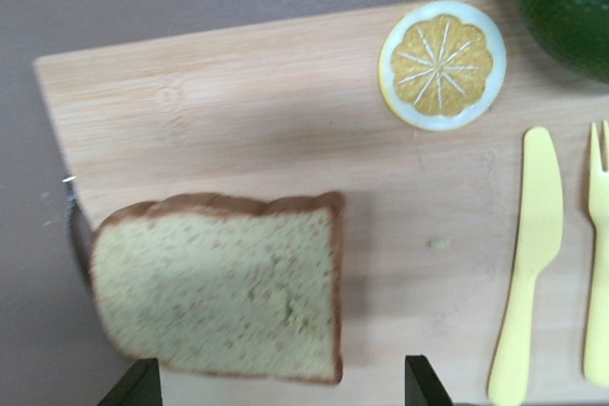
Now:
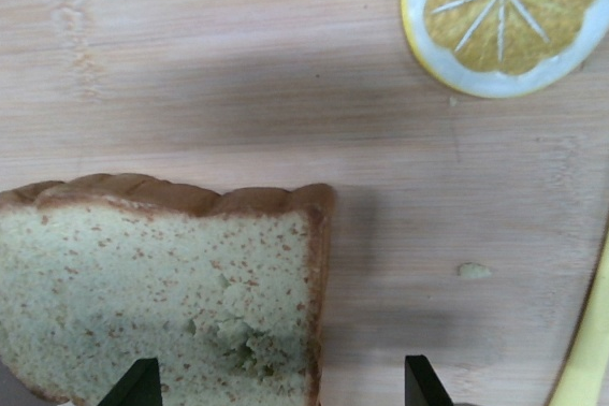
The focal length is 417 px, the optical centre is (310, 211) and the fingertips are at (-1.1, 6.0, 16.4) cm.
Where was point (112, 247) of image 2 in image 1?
[197, 242]
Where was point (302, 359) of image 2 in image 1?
[328, 312]
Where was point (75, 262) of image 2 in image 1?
[170, 254]
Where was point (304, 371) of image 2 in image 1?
[330, 321]
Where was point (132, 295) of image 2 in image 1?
[210, 275]
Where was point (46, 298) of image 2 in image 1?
[147, 282]
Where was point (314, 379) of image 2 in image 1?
[337, 326]
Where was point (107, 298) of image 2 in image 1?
[192, 278]
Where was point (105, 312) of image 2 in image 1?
[190, 289]
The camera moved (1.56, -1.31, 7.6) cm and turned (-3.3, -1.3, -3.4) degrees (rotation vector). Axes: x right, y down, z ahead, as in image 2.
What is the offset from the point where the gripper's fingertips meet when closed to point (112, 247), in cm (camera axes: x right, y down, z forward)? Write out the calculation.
Match in image 1: (197, 242)
Lens distortion: small
With the camera's turn undone = (197, 242) rotated by (3.3, 1.3, 3.4) degrees = (206, 211)
Shift in x = 206 - 112 = 94 px
Pixels from centre = 206 - 310 = -104 px
Depth = (focal length · move right - pixels from centre · move ahead) / shift = (417 · 1.56 - (-104) · 7.6) / 94 = (650.52 - (-790.4)) / 94 = 1440.92 / 94 = 15.3 cm
Right of the camera = (x - centre x) · depth / focal length = (112 - 310) · 15.3 / 417 = -7.3 cm
Down from the camera = (y - centre y) · depth / focal length = (247 - 211) · 15.3 / 417 = 1.3 cm
Offset = (right, down, depth) - fingertips = (-7.3, 1.3, 15.3) - (-1.1, 6.0, 16.4) = (-6.2, -4.7, -1.1) cm
Between the fingers? no
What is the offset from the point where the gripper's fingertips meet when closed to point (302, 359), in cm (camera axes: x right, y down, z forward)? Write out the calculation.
Match in image 1: (328, 312)
Lens distortion: small
With the camera's turn undone = (328, 312) rotated by (3.3, 1.3, 3.4) degrees = (332, 288)
Shift in y = 288 - 359 = -71 px
Pixels from centre = 288 - 211 = 77 px
Depth = (focal length · move down - pixels from centre · move ahead) / shift = (417 · (-1.31) - 77 · 7.6) / (-71) = (-546.27 - 585.2) / (-71) = -1131.47 / (-71) = 15.9 cm
Right of the camera = (x - centre x) · depth / focal length = (302 - 310) · 15.9 / 417 = -0.3 cm
Down from the camera = (y - centre y) · depth / focal length = (359 - 211) · 15.9 / 417 = 5.6 cm
Offset = (right, down, depth) - fingertips = (-0.3, 5.6, 15.9) - (-1.1, 6.0, 16.4) = (0.8, -0.4, -0.5) cm
Between the fingers? yes
